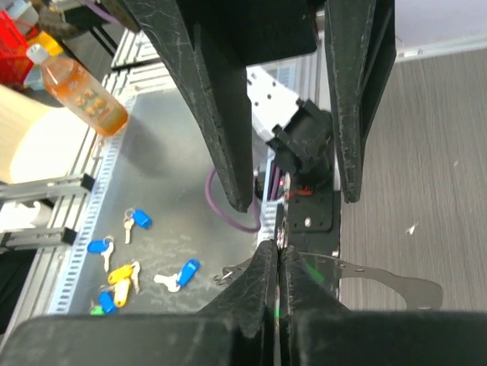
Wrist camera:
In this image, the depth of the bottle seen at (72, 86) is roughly 66.0 centimetres.
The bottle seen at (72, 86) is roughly 7.3 centimetres across.
